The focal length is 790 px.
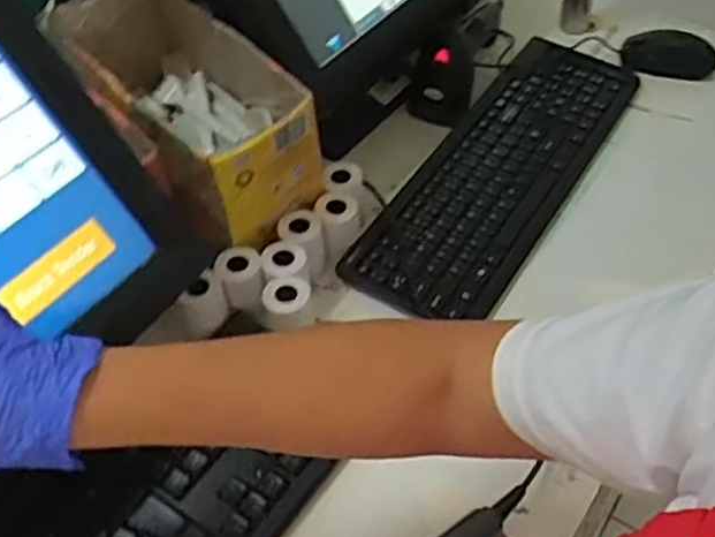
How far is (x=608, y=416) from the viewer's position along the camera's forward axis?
31.2 centimetres

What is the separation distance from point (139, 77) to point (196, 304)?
9.73 inches

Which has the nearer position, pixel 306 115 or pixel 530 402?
pixel 530 402

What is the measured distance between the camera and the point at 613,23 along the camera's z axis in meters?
0.968

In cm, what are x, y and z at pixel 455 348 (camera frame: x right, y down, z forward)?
(5.0, 4.1, 40.1)

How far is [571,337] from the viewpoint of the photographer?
34.3 centimetres

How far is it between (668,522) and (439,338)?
16.2 centimetres

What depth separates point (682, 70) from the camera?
88.6cm

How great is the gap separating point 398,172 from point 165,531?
1.495ft

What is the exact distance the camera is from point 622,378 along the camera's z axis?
12.06 inches

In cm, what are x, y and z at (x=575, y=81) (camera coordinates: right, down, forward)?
(24.2, -20.8, 85.9)

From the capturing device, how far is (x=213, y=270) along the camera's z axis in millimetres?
677

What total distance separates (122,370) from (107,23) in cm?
46.1

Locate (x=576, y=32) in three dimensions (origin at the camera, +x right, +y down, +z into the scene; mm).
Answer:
(265, -285, 936)

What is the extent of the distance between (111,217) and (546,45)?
0.552 m

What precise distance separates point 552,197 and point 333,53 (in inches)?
9.93

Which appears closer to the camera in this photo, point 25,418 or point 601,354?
point 601,354

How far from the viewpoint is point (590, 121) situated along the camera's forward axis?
32.65 inches

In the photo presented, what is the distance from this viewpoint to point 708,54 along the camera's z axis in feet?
2.853

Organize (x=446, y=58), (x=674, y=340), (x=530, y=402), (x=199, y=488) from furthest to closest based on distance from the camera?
(x=446, y=58)
(x=199, y=488)
(x=530, y=402)
(x=674, y=340)

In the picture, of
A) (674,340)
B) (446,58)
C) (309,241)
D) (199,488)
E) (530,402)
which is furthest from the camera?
(446,58)

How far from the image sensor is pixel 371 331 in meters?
0.423

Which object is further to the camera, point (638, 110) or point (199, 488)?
point (638, 110)
